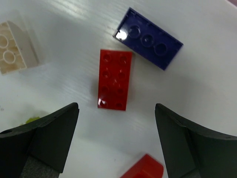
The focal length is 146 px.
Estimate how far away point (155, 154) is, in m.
0.19
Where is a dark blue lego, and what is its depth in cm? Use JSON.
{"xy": [148, 38], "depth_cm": 14.5}
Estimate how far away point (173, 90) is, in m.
0.17
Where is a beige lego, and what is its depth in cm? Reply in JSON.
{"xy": [13, 50], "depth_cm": 14.6}
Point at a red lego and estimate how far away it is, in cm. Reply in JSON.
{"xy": [114, 79], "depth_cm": 14.9}
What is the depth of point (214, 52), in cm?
15.2
